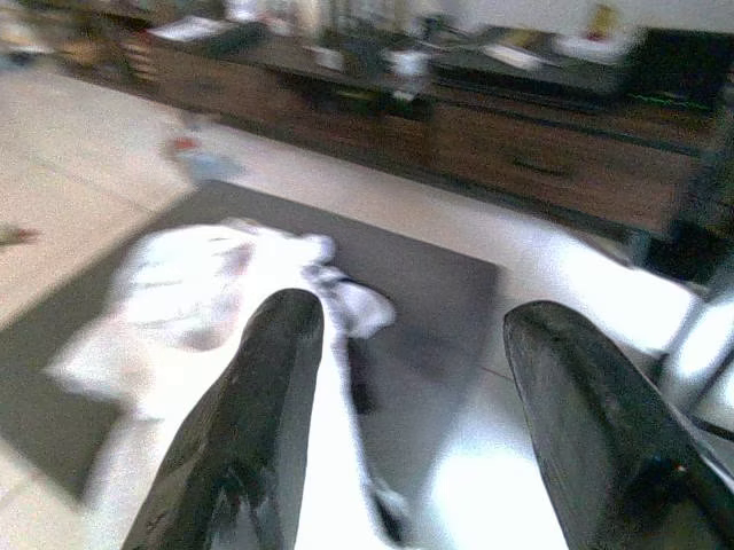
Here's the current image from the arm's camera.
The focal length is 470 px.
depth of point (287,403)
[cm]
Answer: 6.6cm.
Give the depth of point (630,165) relative to the camera. [cm]
Answer: 89.3cm.
Looking at this photo, what's the depth of point (9,515), in cm?
Answer: 78.7cm.
